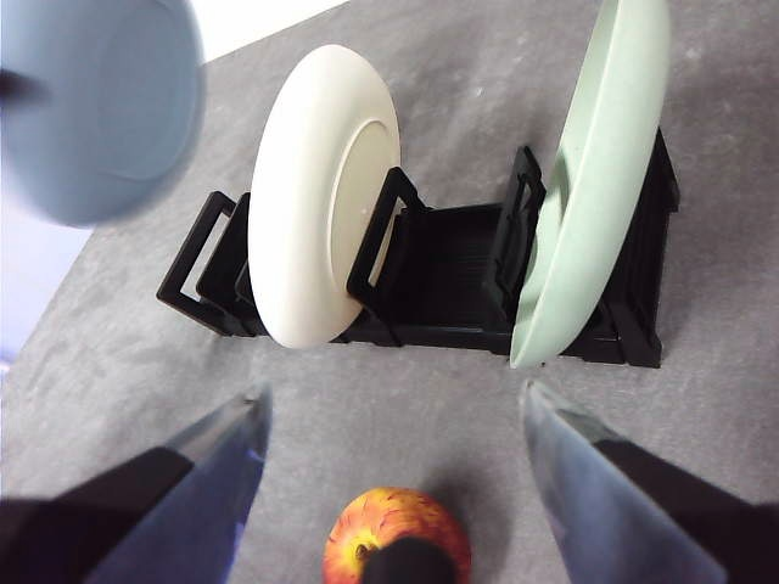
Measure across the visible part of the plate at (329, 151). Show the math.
Physical size ~ 18.2 cm
Edge pixels: (280, 343), (355, 53)
Size in pixels = sqrt((355 - 280)**2 + (343 - 53)**2) = 300 px
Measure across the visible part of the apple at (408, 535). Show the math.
Physical size ~ 7.3 cm
Edge pixels: (329, 535), (465, 535)
Size in pixels = 465 - 329 = 136 px
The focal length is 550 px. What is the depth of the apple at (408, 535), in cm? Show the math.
Distance from the camera = focal length * physical size / size in pixels = 550 * 7.3 / 136 = 29.5 cm
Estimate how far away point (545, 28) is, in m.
0.508
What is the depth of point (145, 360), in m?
0.592
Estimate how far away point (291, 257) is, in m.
0.295
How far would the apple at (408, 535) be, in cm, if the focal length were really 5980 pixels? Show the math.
Distance from the camera = focal length * physical size / size in pixels = 5980 * 7.3 / 136 = 321.0 cm
